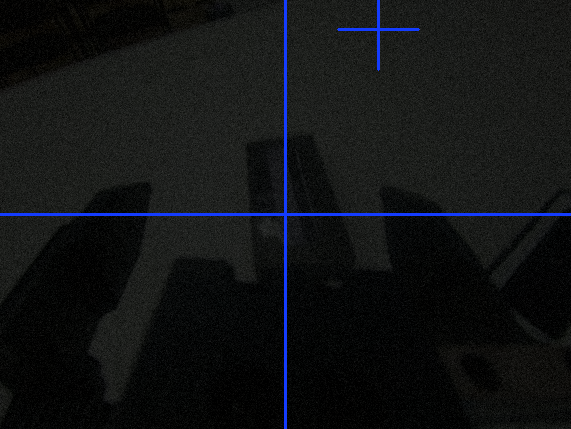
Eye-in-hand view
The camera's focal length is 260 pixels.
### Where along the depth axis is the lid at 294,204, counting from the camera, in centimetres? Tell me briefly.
Close to 15.8 cm.

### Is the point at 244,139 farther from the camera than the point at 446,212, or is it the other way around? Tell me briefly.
the point at 244,139

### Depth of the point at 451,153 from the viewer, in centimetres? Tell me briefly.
Roughly 21.2 cm from the viewpoint.

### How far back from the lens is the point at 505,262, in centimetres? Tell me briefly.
The camera is 12.8 cm from the point at 505,262.

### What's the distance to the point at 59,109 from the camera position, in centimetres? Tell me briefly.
The point at 59,109 sits about 30.7 cm away.

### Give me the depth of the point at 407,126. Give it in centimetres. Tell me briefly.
The point at 407,126 sits about 23.7 cm away.

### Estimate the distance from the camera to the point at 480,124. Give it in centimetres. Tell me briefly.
It's about 23.3 cm away.

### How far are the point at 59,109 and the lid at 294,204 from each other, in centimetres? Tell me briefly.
Close to 32.4 cm.

